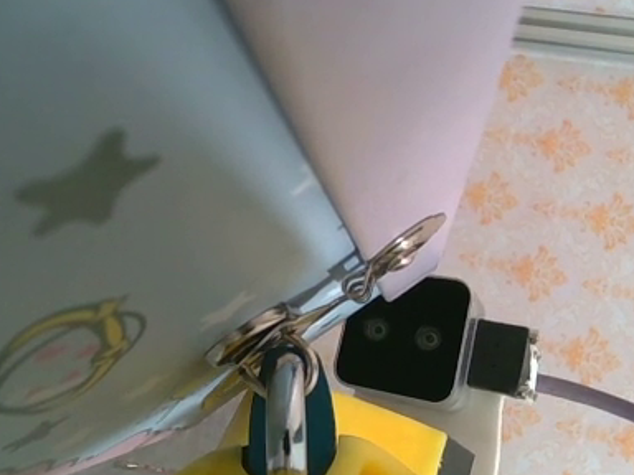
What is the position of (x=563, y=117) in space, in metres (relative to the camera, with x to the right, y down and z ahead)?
(0.266, -0.129, 0.715)

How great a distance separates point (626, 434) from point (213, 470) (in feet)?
2.112

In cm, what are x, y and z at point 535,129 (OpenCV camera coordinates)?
(23.7, -11.7, 71.8)

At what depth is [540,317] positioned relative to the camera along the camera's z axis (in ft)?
2.190

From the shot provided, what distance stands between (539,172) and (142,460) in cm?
52.1

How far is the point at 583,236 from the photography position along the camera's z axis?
68.1 cm

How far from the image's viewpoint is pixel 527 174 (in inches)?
27.87

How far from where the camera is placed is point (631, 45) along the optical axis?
27.58 inches

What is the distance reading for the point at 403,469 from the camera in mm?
83

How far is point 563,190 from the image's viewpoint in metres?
0.696

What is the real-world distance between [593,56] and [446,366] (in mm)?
616

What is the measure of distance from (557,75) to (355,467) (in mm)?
725

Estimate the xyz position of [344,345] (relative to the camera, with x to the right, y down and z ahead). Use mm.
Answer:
(9, 36, 218)

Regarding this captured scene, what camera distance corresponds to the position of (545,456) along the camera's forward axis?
634mm

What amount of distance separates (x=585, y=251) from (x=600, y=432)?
0.588ft

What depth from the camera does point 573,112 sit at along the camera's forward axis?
2.344ft

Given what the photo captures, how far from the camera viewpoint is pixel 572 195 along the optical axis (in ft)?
2.276
